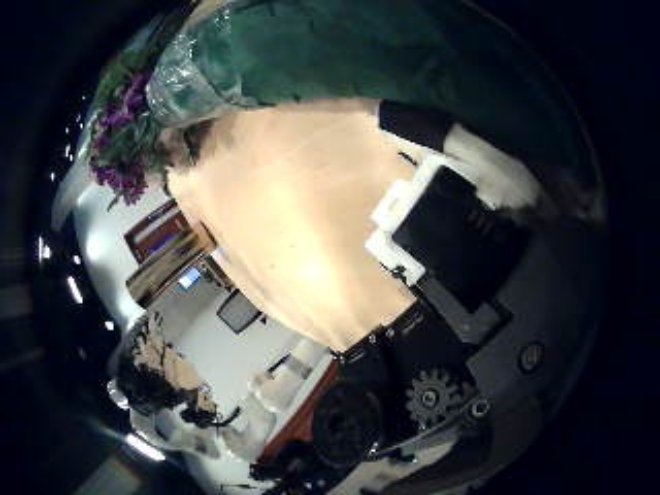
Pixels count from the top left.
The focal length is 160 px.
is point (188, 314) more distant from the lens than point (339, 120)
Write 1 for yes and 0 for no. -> 1
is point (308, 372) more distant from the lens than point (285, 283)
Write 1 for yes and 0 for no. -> 1
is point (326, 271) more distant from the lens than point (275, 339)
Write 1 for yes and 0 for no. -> 0
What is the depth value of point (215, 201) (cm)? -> 21.9
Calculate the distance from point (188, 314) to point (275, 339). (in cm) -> 132.1
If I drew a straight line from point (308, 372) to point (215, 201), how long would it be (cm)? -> 54.1
